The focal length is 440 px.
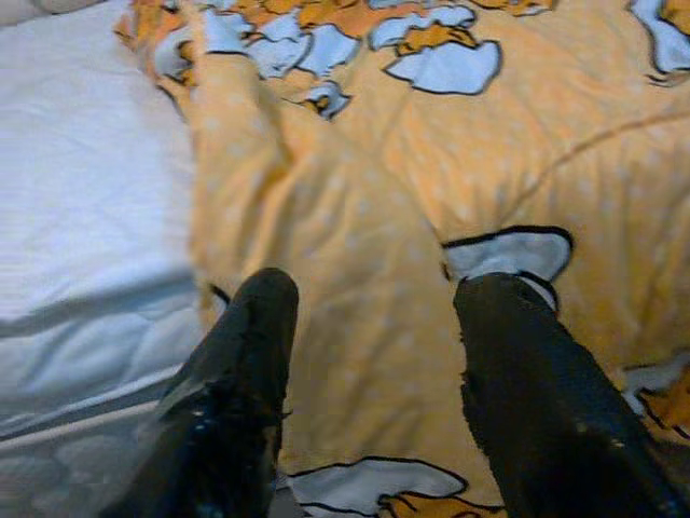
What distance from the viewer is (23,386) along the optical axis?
360 mm

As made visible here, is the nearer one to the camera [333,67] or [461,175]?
[461,175]

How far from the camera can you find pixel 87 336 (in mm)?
358

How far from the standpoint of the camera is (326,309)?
0.326 metres

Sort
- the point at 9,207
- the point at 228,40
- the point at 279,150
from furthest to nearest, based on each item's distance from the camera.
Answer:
the point at 9,207
the point at 228,40
the point at 279,150

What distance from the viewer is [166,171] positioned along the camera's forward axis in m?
0.458

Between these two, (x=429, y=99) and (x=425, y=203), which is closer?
(x=425, y=203)

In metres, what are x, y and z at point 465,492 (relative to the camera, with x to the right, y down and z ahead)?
(0.112, 0.226, 0.412)

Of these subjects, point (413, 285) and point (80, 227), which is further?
point (80, 227)

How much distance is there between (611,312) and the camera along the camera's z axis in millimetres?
388

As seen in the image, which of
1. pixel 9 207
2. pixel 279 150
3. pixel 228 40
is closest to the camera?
pixel 279 150

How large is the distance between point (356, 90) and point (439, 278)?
0.253 meters

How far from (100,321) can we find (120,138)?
27.2 centimetres

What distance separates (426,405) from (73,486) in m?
0.355

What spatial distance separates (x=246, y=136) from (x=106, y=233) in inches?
7.47

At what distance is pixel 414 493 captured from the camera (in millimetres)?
424

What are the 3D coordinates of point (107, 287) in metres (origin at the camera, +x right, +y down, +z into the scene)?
(-0.197, 0.028, 0.359)

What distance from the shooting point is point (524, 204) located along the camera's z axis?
13.73 inches

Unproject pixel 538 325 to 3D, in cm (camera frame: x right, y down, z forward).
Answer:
(3.3, 1.2, 7.4)

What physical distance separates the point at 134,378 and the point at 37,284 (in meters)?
0.117

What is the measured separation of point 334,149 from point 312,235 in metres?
0.076

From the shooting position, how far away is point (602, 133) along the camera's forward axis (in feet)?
1.187

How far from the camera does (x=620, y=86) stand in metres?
0.402
